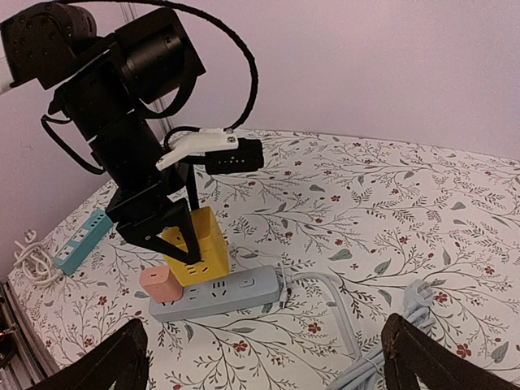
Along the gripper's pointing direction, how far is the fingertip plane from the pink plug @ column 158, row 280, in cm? 17.1 cm
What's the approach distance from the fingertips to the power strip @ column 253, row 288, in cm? 18.3 cm
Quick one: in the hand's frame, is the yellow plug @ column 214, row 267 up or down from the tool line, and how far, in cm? down 10.3 cm
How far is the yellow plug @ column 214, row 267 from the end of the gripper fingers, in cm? 19.9 cm
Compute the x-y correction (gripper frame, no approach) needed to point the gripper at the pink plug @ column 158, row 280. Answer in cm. left 12.3 cm and down 13.5 cm
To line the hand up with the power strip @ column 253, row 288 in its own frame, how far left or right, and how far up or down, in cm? left 0.9 cm and down 15.2 cm
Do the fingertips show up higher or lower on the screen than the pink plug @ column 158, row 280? lower
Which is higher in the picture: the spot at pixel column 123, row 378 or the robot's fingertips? the robot's fingertips
